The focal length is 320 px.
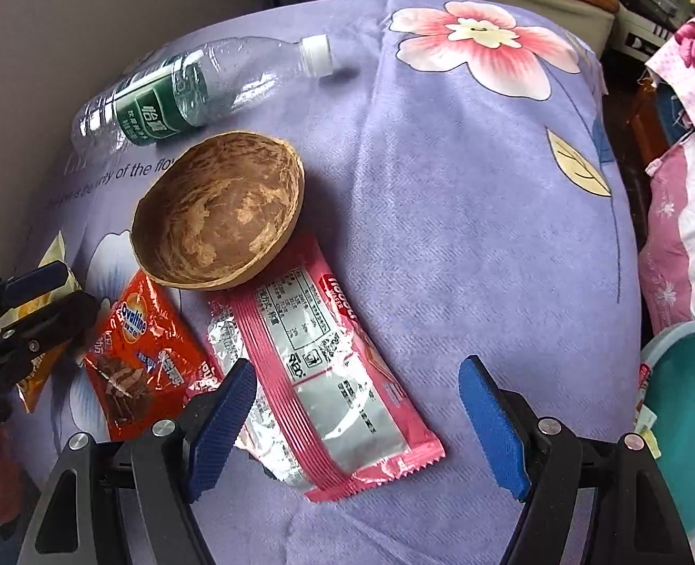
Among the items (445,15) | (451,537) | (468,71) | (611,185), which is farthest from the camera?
(445,15)

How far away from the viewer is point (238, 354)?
0.144 m

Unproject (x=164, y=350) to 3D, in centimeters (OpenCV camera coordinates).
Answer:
(-10.0, 3.7, 15.3)

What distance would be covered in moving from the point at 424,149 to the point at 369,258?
0.232 feet

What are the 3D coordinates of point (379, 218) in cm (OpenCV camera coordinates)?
(1.6, -3.3, 16.3)

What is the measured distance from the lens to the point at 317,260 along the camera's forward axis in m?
0.156

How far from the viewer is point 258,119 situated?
208mm

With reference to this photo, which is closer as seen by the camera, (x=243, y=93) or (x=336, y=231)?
(x=336, y=231)

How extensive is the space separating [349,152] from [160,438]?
0.546ft

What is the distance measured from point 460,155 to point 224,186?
143 mm

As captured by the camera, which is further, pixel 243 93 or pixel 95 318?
pixel 243 93

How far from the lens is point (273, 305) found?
0.496 ft

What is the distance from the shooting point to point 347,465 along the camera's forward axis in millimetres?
122

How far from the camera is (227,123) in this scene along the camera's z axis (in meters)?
0.213

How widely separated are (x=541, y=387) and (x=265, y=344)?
130 millimetres

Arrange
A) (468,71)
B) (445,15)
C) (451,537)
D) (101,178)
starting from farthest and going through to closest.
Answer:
1. (101,178)
2. (445,15)
3. (468,71)
4. (451,537)

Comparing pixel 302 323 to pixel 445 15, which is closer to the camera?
pixel 302 323

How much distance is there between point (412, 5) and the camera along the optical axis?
218 mm

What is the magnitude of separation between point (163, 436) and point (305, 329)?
0.086 meters

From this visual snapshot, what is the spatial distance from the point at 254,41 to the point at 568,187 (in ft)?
0.721

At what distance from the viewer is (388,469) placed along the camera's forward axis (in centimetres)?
12.1

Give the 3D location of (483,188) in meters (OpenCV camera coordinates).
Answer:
(0.071, -0.050, 0.154)

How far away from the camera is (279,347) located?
0.142 meters
